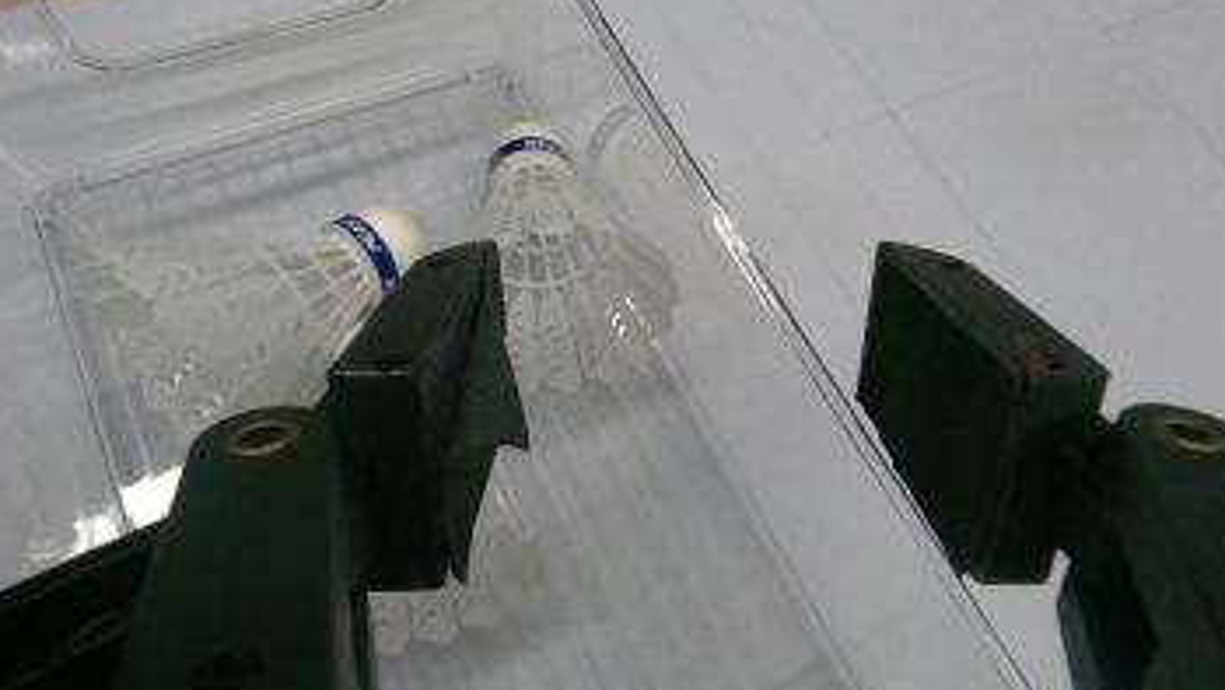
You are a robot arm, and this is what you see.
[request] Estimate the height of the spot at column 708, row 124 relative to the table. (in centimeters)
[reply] approximately 0.0 centimetres
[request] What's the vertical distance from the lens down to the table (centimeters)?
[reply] approximately 21.1 centimetres
